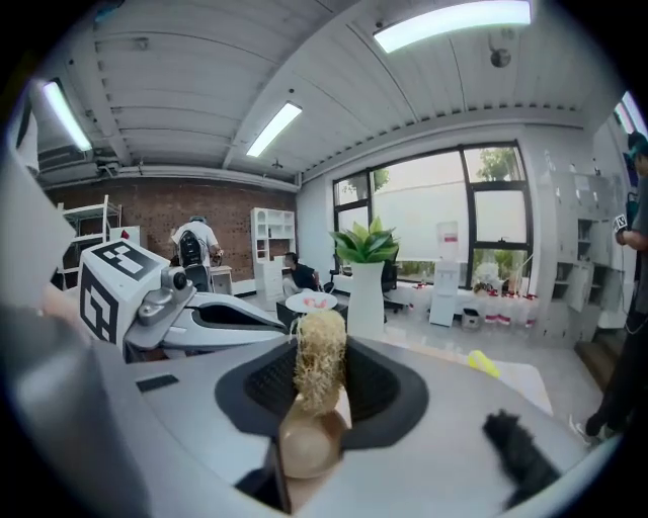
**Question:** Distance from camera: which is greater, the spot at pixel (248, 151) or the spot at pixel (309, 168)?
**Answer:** the spot at pixel (309, 168)

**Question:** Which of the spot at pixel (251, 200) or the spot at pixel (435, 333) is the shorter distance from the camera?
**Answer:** the spot at pixel (435, 333)

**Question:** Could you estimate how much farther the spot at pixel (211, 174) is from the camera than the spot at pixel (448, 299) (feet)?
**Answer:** about 2.2 feet

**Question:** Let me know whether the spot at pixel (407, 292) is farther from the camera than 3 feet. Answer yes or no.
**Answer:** yes

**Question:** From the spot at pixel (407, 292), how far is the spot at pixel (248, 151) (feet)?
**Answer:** about 10.2 feet

